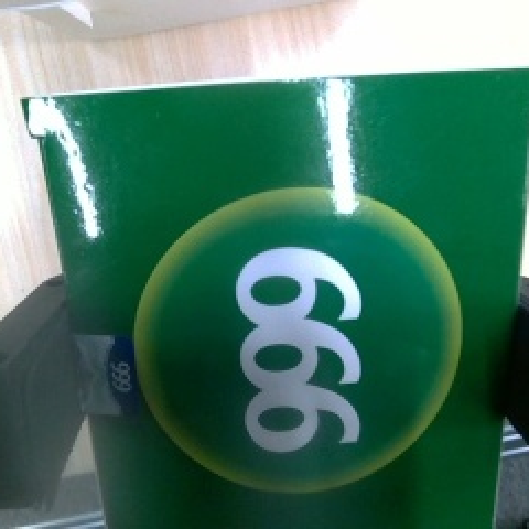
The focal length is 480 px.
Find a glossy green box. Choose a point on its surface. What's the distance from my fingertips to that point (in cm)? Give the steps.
Where the fingertips would meet: at (281, 292), depth ≈ 11.2 cm
Glossy green box: at (287, 214), depth ≈ 7.2 cm
Ahead = object depth - fingertip depth = 7.2 - 11.2 = -4.0 cm
Right of the fingertips ≈ -0.2 cm
Down from the fingertips ≈ -1.4 cm
Total distance = √(ahead² + right² + down²) = √((-4.0)² + (-0.2)² + (-1.4)²) = 4.2 cm
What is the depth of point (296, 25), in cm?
23.0
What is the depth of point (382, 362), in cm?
7.7
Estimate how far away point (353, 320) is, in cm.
7.5
